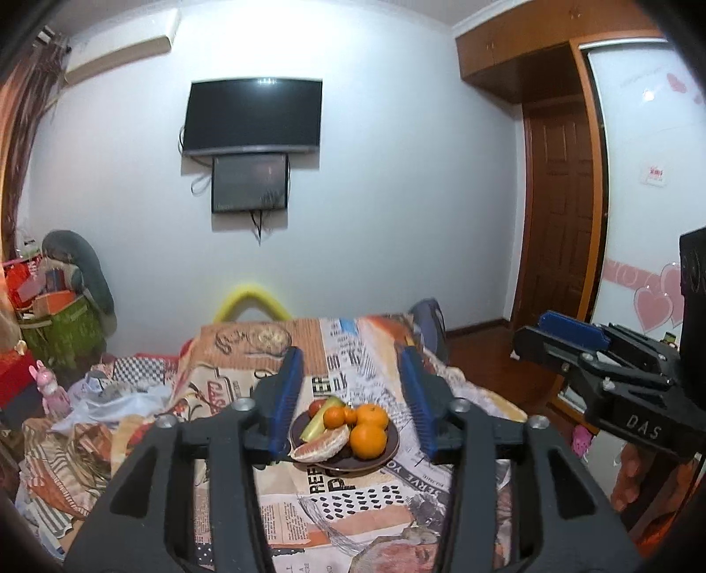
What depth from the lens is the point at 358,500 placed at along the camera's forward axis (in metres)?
0.308

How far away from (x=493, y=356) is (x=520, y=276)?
0.753 m

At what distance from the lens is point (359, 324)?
0.831 m

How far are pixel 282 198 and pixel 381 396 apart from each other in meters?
1.086

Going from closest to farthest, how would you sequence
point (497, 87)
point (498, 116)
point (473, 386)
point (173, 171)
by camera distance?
1. point (473, 386)
2. point (173, 171)
3. point (497, 87)
4. point (498, 116)

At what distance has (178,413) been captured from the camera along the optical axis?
37.9cm

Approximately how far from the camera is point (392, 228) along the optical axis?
5.324ft

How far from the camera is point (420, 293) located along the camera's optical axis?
5.978 ft

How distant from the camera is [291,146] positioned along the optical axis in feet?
4.073

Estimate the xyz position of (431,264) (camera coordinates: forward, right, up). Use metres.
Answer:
(1.789, 0.523, 0.131)

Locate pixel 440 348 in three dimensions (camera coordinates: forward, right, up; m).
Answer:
(1.596, 0.534, -0.400)

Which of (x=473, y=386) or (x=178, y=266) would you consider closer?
(x=473, y=386)

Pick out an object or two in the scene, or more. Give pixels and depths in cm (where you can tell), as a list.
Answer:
- dark plate (392, 443): 41.9 cm
- newspaper-print counter (335, 520)
- fruits (343, 431): 39.1 cm

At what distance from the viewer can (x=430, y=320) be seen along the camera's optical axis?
1629 millimetres

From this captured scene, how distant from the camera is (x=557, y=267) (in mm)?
1648

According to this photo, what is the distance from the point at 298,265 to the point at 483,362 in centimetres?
140.7

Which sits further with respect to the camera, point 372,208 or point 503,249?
point 503,249

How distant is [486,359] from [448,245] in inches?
34.42
